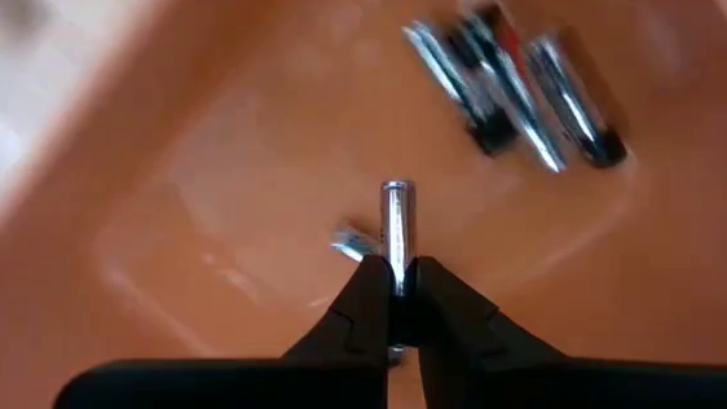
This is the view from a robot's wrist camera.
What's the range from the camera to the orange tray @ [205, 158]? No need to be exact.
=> about 137 mm
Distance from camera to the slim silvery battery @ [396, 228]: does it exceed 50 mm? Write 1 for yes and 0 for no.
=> 1
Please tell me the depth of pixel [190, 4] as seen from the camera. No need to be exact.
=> about 117 mm
